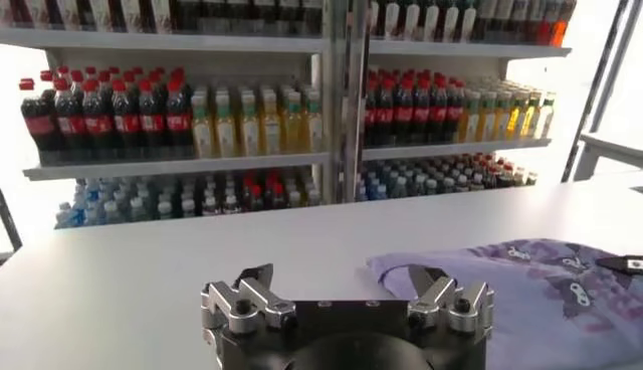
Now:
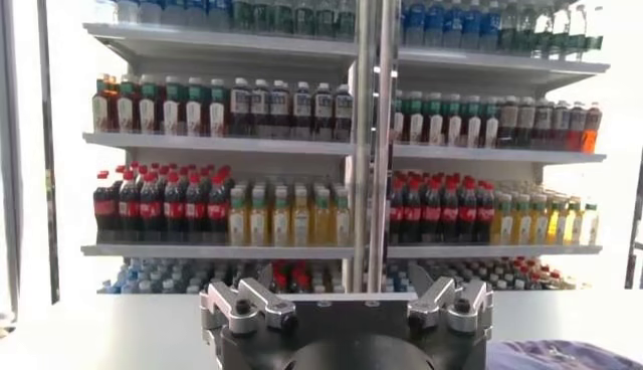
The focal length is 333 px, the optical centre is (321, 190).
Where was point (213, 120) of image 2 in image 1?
[157, 11]
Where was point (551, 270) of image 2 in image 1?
[504, 163]
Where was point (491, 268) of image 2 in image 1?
[453, 164]
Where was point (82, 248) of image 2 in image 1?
[25, 173]
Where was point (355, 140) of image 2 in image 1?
[326, 35]
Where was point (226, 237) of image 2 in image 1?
[192, 150]
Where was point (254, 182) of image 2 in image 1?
[215, 87]
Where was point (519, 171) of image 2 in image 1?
[485, 66]
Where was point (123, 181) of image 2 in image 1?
[55, 91]
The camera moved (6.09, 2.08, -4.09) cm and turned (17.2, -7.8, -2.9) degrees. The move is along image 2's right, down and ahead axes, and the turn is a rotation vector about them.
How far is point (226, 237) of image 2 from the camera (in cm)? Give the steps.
Same point in image 1: (192, 150)
Lens distortion: small
With the camera's turn undone = (192, 150) rotated by (-17.2, 7.8, 2.9) degrees = (241, 245)
Disparity in x = 241 - 226 = 15 px
Pixels from centre = 241 - 321 = -80 px
Depth = (focal length * move right - pixels from centre * move ahead) / disparity = (333 * 6.09 - (-80) * (-4.09)) / 15 = (2027.97 - 327.2) / 15 = 1700.77 / 15 = 113.4 cm
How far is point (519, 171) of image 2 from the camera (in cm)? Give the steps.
Same point in image 1: (485, 66)
Lens distortion: small
With the camera's turn undone = (485, 66) rotated by (-17.2, 7.8, 2.9) degrees = (537, 176)
Disparity in x = 537 - 519 = 18 px
Pixels from centre = 537 - 321 = 216 px
Depth = (focal length * move right - pixels from centre * move ahead) / disparity = (333 * 6.09 - 216 * (-4.09)) / 18 = (2027.97 - (-883.44)) / 18 = 2911.41 / 18 = 161.7 cm
